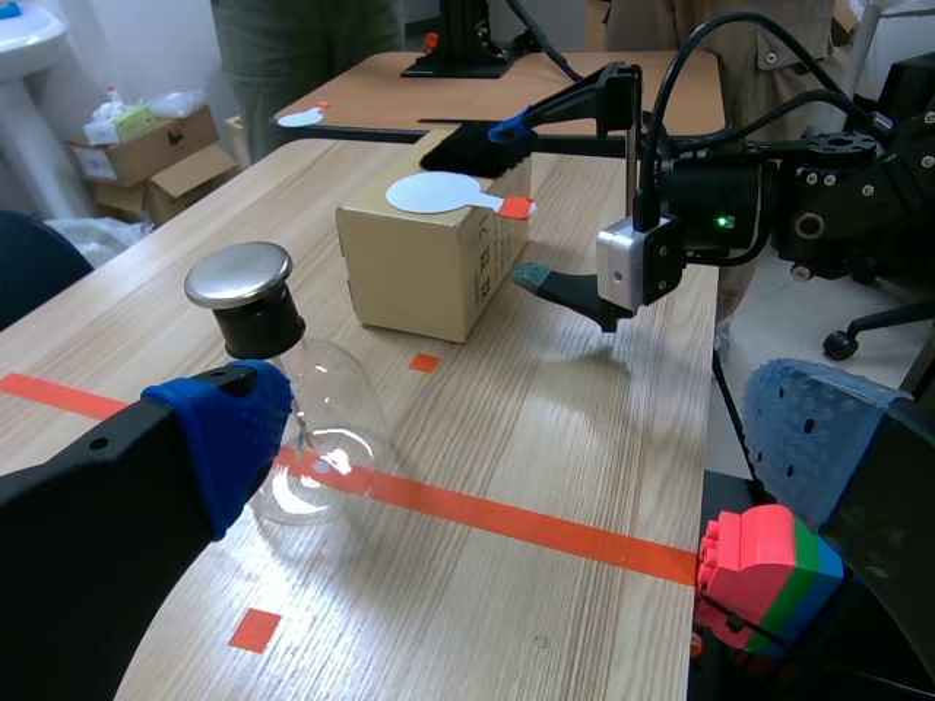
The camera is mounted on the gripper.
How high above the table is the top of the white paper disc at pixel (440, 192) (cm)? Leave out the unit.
10.4
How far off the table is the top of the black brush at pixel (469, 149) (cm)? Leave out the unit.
11.3
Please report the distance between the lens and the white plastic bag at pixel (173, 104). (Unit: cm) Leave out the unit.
209.7
